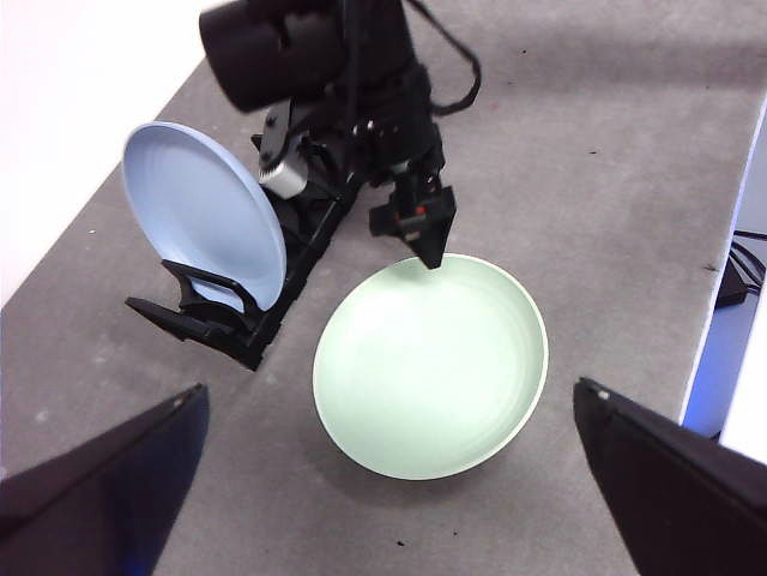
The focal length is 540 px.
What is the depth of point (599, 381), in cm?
41.5
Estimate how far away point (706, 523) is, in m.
0.087
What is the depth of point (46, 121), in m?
0.703
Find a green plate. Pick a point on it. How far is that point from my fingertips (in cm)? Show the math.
Where the fingertips would meet: pixel (392, 398), depth ≈ 13.3 cm
Green plate: pixel (433, 357), depth ≈ 47.1 cm
Forward = object depth − fingertip depth = 47.1 − 13.3 = 33.8 cm
Right of the fingertips ≈ 3.5 cm
Down from the fingertips ≈ 3.2 cm
Distance = √(forward² + right² + down²) = √(33.8² + 3.5² + 3.2²) = 34.1 cm
